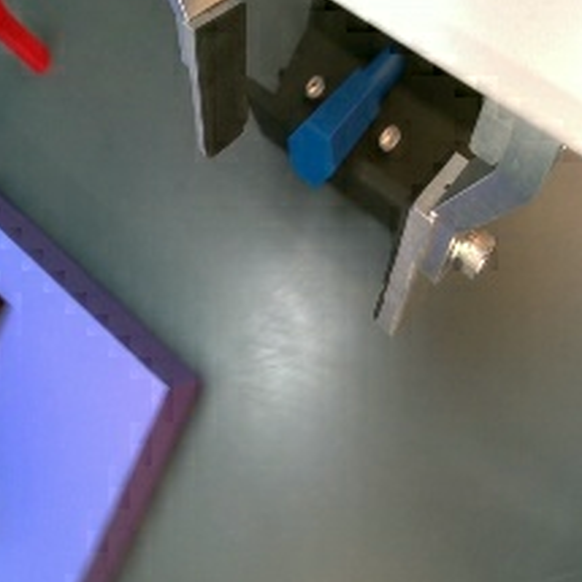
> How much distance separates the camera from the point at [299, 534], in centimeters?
25.1 centimeters
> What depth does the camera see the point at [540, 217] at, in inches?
9.6 inches
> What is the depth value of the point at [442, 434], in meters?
0.244 meters
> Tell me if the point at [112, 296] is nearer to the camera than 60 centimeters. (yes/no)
yes
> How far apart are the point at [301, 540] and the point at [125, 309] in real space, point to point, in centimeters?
15.5 centimeters
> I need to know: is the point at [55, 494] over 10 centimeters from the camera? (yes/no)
yes
